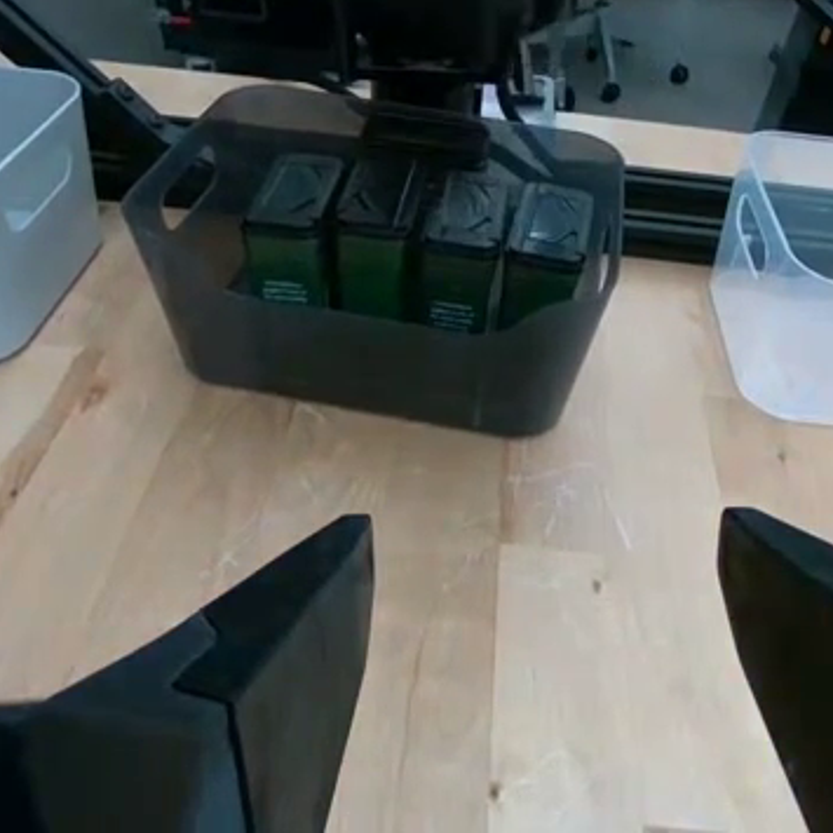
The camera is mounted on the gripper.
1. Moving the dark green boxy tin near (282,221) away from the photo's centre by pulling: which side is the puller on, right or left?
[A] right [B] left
[B]
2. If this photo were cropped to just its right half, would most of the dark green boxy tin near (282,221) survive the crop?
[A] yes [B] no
[B]
